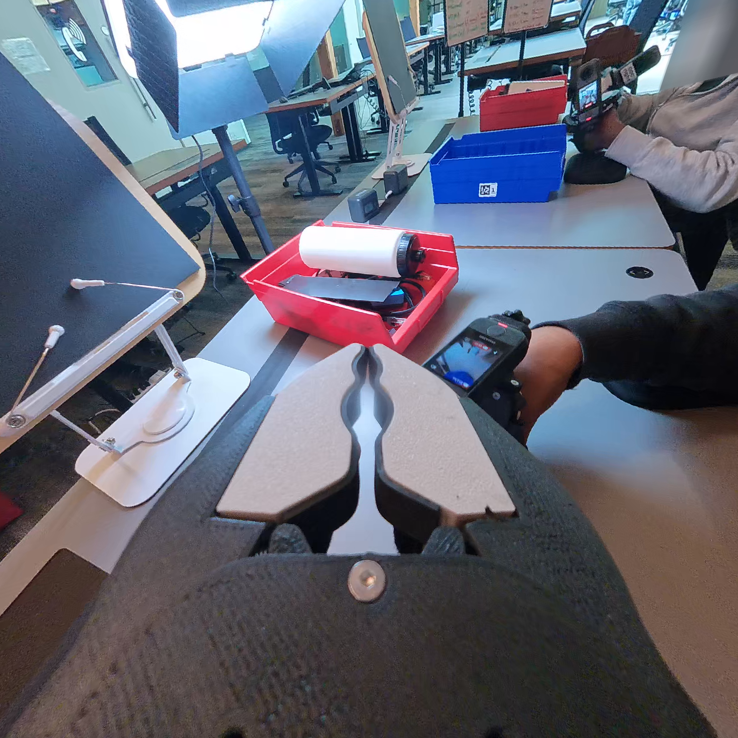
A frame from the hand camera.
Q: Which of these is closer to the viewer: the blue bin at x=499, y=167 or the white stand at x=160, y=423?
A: The white stand
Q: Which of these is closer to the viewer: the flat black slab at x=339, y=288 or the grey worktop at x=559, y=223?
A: The flat black slab
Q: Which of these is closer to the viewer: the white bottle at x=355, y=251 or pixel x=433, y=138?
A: The white bottle at x=355, y=251
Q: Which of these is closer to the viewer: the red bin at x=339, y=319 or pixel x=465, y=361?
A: Pixel x=465, y=361
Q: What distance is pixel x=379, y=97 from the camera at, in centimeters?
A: About 419.2 centimeters
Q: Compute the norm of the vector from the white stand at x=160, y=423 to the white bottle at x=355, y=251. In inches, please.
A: About 15.5 inches
